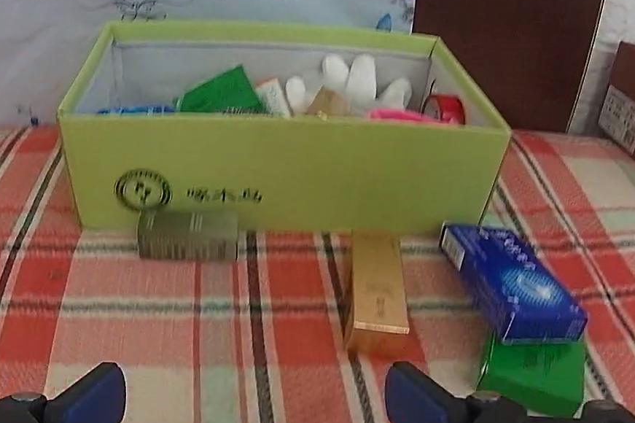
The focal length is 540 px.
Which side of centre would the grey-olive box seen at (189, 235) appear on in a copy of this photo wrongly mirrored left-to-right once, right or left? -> right
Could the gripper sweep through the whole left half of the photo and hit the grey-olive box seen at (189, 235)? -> yes
